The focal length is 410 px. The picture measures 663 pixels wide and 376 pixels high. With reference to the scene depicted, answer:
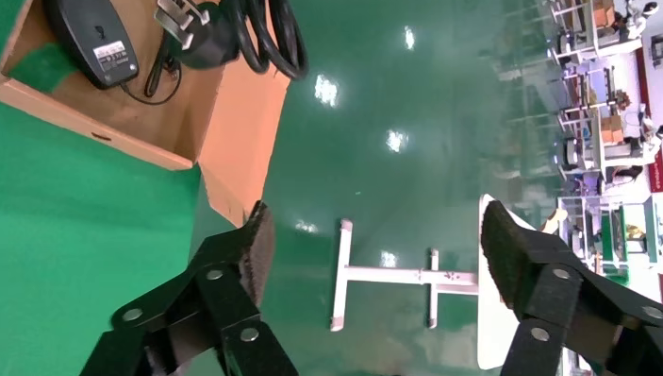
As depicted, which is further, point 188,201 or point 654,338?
point 188,201

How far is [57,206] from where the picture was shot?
0.432 m

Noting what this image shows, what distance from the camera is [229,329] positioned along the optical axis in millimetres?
89

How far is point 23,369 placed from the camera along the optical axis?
0.404m

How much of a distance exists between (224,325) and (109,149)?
17.99 inches

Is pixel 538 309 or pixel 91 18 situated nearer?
pixel 538 309

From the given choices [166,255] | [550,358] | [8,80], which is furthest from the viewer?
[166,255]

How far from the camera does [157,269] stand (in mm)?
518

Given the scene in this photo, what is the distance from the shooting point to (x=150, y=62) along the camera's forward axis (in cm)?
52.9

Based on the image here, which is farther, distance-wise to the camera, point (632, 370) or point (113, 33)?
point (113, 33)

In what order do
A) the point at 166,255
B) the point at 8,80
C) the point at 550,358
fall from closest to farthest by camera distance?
the point at 550,358 < the point at 8,80 < the point at 166,255

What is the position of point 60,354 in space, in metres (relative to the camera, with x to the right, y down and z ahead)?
(-0.278, 0.171, 0.429)

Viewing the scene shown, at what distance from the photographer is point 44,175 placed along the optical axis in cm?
42.2

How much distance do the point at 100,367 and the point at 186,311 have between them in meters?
0.024

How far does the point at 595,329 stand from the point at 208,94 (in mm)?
535

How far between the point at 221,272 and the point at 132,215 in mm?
437

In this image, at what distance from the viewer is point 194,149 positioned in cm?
53.4

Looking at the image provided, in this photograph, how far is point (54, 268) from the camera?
42.9cm

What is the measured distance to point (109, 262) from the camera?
0.472 meters

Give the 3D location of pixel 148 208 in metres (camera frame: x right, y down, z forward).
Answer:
(-0.223, 0.025, 0.512)

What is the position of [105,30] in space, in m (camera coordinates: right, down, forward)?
(-0.237, -0.165, 0.443)

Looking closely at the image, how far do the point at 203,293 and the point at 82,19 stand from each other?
43.6cm

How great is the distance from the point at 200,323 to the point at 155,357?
0.014 metres
